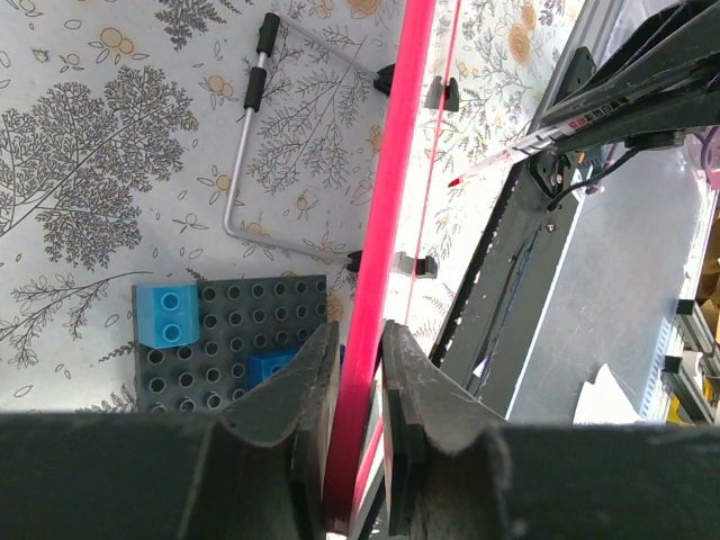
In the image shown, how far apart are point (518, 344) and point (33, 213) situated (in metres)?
0.44

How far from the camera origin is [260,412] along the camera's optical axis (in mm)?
80

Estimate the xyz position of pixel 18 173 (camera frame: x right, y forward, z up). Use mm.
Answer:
(-167, 239, 47)

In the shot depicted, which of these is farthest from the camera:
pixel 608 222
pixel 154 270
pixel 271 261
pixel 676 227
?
pixel 676 227

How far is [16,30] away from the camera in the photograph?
9.36 inches

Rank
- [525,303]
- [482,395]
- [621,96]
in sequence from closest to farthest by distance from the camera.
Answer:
1. [621,96]
2. [482,395]
3. [525,303]

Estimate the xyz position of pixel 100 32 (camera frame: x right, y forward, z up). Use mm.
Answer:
(-138, 260, 127)

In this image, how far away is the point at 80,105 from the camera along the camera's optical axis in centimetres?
25.5

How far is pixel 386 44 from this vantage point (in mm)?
389

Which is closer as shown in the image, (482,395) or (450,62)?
(450,62)

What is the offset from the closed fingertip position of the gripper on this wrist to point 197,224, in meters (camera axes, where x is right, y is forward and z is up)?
(-0.100, 0.146, 0.048)

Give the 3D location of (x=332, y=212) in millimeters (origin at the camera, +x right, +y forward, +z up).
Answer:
(-20, 358, 43)

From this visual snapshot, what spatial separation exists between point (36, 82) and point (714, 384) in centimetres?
118.3

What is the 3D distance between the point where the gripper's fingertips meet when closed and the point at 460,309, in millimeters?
322

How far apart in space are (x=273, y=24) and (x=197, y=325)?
200 millimetres

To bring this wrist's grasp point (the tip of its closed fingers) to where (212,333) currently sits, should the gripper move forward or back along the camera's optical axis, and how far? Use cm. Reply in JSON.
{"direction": "forward", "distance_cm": 13.9}

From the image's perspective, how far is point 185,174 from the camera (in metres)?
0.29

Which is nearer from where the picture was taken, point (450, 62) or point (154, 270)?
point (154, 270)

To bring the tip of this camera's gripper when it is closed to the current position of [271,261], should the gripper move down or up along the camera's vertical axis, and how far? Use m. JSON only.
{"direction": "up", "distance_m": 0.026}

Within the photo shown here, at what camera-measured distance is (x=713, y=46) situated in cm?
18.6

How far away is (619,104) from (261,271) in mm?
226

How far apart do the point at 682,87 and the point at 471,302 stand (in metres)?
0.28

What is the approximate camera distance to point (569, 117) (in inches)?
9.31

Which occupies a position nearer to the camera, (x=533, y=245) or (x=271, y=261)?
(x=271, y=261)

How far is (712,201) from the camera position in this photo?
37.42 inches

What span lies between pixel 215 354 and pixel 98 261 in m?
0.08

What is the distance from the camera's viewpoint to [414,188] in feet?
1.35
